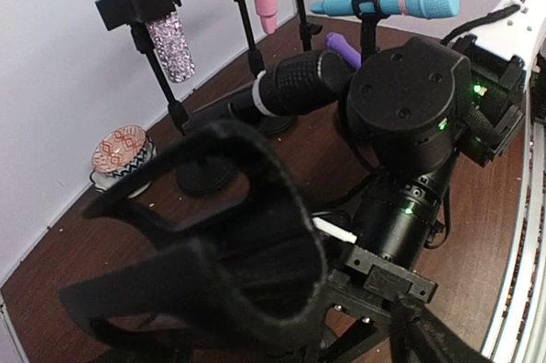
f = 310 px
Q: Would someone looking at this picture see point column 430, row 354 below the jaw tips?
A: Yes.
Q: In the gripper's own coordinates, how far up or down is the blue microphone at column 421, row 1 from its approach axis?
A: The up/down offset of the blue microphone at column 421, row 1 from the tool axis, in the end effector's frame, is 4.8 inches up.
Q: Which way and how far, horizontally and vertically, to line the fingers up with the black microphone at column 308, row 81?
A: I'd say 0.4 inches to the right and 1.9 inches up.
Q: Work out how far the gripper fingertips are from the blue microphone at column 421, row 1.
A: The gap is 13.9 inches.
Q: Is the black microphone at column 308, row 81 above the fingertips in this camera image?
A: Yes.
